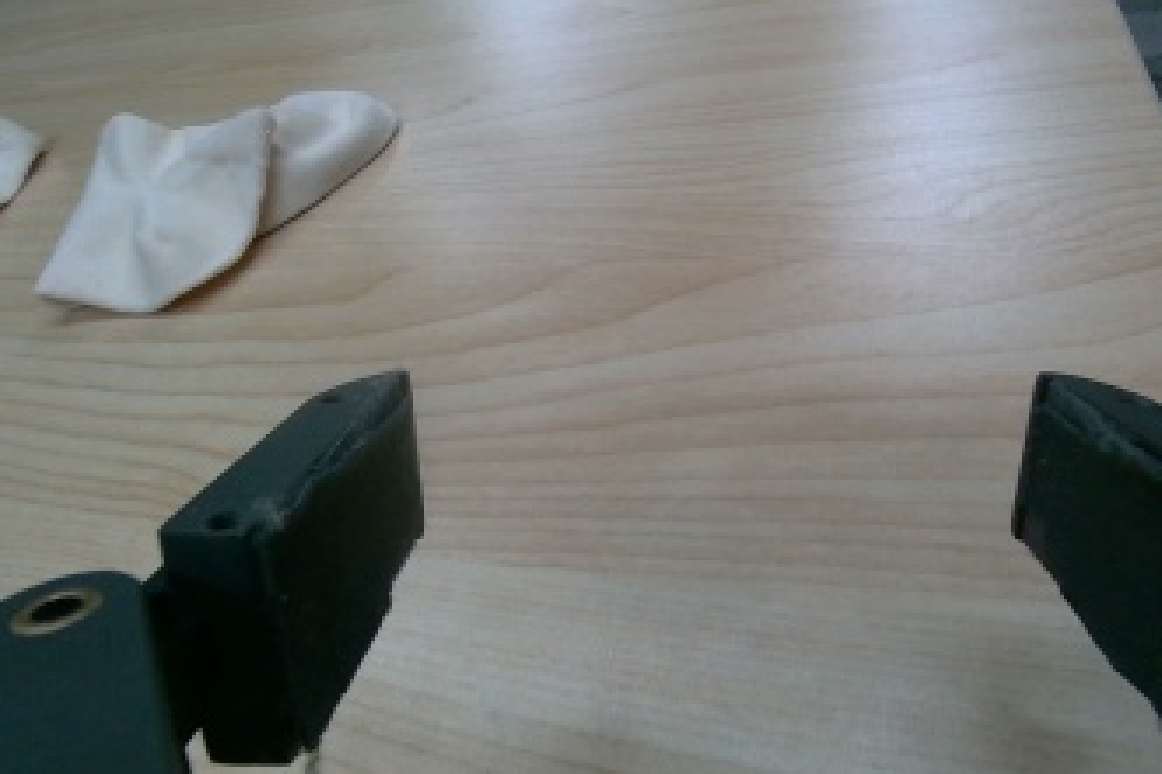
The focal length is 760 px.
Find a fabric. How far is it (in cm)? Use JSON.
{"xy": [197, 187], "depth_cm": 24.8}
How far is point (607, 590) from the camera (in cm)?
13.5
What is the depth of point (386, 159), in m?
0.261
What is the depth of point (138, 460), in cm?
18.3
